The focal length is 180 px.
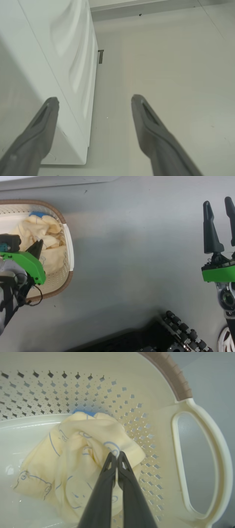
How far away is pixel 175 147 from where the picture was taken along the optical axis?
0.240 ft

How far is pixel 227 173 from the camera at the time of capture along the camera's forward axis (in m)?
0.383

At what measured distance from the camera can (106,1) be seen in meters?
0.675

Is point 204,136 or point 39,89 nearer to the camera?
point 39,89

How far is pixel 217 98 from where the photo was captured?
0.494 meters

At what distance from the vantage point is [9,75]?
0.584ft

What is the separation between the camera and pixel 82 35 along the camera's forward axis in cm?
42.8

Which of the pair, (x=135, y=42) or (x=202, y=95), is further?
(x=135, y=42)

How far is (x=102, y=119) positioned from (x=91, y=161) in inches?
4.26

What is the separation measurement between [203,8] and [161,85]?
1.420 feet

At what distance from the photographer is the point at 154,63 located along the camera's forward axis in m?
0.597

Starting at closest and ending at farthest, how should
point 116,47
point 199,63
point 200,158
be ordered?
1. point 200,158
2. point 199,63
3. point 116,47

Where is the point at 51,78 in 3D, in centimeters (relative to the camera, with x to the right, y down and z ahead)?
(-9.1, -1.3, 24.2)

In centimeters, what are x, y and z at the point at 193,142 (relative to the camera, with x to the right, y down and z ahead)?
(16.3, 11.8, 43.0)

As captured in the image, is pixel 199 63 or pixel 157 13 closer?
pixel 199 63

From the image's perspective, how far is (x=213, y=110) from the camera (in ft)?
1.557

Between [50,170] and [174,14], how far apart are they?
0.708m

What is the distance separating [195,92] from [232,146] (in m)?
0.151

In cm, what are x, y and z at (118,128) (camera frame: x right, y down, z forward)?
(0.1, 10.1, 46.3)

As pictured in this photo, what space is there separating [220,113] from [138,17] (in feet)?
1.640

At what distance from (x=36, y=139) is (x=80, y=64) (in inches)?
13.14

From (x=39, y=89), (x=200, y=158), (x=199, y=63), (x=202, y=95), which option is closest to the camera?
(x=39, y=89)

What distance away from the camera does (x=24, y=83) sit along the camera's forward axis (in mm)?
187
